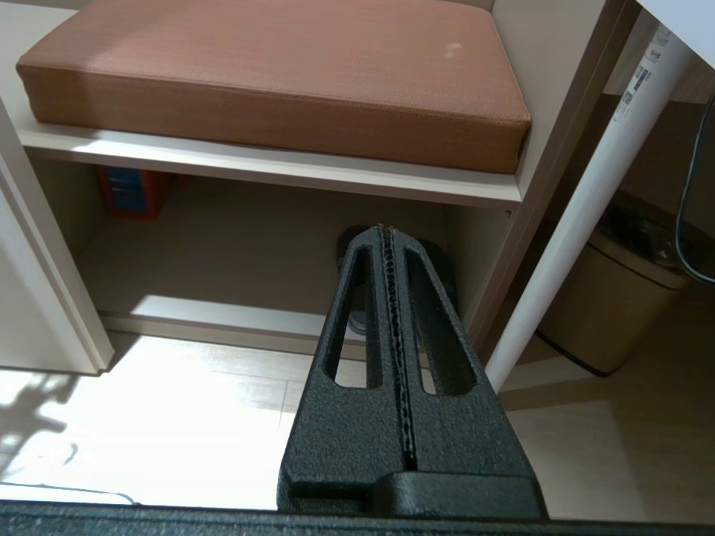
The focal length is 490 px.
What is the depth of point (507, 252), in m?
0.71
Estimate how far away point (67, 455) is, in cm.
79.1
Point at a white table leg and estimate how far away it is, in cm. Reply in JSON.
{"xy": [661, 65], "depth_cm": 44.0}
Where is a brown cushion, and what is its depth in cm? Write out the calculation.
Position in the image: (373, 79)
Edges: (42, 39), (519, 91)
Span in the image = sqrt((519 - 42)**2 + (91 - 39)**2) = 480 px
Actual span ~ 67.4 cm
Depth = focal length * actual span / span in the image = 490 * 67.4 / 480 = 68.8 cm
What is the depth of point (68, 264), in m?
0.74
